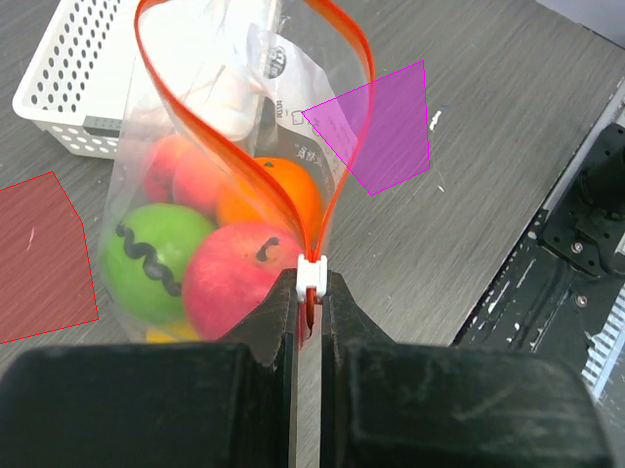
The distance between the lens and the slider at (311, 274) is 12.2 cm.
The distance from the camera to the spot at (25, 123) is 41.4 cm.
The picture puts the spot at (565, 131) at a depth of 45.9 cm.
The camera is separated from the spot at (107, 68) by 43.7 cm.
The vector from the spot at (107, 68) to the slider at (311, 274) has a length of 44.4 cm.
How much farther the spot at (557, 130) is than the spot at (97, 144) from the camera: 8.7 cm.
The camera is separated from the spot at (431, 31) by 50.6 cm.
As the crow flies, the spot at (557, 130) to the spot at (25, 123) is 61.4 cm.
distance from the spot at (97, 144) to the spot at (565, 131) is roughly 52.6 cm
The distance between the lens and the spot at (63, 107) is 38.1 cm.
